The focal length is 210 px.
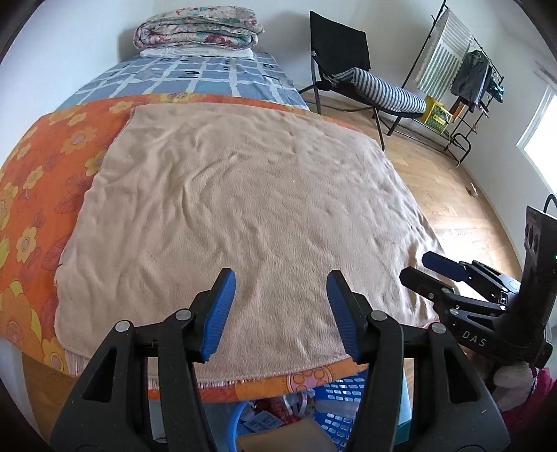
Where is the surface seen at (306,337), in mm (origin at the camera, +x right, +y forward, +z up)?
(29, 209, -129)

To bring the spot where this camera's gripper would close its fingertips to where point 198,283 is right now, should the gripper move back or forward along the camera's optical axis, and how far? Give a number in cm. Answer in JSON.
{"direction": "forward", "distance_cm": 7.7}

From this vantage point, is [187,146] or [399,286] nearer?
[399,286]

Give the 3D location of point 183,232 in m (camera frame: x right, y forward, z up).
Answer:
(-0.114, 0.237, -0.015)

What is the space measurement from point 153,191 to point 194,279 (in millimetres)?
137

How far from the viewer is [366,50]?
1197mm

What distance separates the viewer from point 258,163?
1.131 feet

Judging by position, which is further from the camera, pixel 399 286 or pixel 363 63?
pixel 363 63

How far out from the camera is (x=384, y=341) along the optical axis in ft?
0.19

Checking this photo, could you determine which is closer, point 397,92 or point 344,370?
point 344,370

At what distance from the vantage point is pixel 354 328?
2.78 inches

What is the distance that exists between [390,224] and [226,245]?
29.2 cm

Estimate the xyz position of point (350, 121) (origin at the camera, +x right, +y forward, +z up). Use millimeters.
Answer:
(559, 1503, 776)

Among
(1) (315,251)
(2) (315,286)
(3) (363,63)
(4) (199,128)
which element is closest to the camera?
(2) (315,286)

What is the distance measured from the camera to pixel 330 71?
1.00m

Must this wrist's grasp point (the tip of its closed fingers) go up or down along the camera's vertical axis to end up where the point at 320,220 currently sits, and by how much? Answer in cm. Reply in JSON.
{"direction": "up", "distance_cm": 3.4}

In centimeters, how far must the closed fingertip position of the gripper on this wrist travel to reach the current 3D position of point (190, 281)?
12.4

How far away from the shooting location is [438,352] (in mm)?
48

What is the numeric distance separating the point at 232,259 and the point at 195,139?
232 millimetres

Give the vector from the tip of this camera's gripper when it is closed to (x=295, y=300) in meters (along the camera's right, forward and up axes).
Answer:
(0.018, 0.099, -0.057)

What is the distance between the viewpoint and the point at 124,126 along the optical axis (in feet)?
1.11

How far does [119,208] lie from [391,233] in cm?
42.8

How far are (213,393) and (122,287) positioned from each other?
0.473ft

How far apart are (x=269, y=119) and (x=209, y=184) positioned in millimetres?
252

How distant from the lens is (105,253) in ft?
0.62

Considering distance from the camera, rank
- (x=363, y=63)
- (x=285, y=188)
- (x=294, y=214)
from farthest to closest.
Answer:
(x=363, y=63), (x=285, y=188), (x=294, y=214)

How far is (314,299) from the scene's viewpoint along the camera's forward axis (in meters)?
0.24
